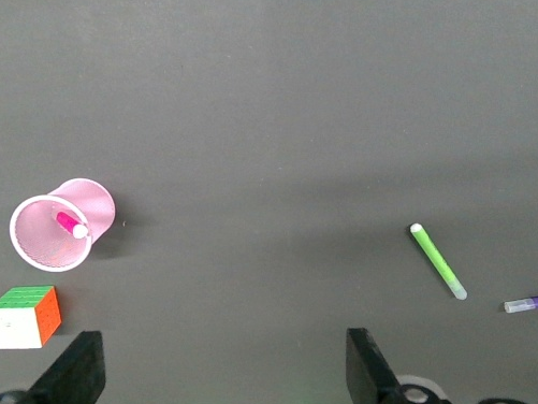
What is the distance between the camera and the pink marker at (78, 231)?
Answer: 44.2 cm, roughly.
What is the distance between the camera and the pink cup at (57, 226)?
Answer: 52.6 cm, roughly.
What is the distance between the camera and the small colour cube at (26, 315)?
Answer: 52.2 cm, roughly.
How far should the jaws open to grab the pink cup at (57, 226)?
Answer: 8.4 cm wide.
